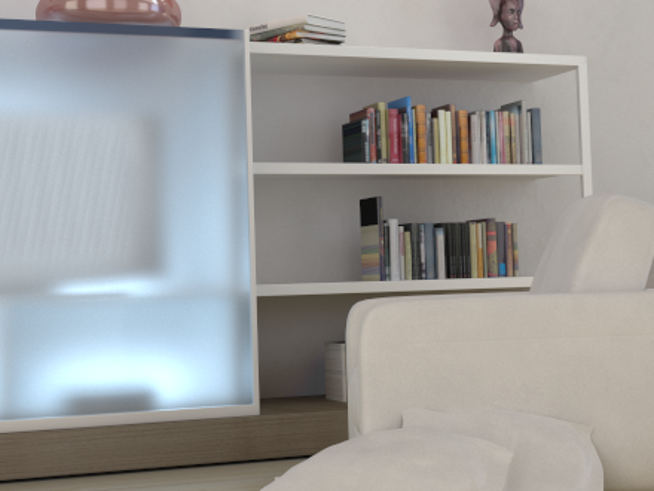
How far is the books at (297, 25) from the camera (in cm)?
536.8
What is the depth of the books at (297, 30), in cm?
536.6
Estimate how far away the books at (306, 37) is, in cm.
534.9
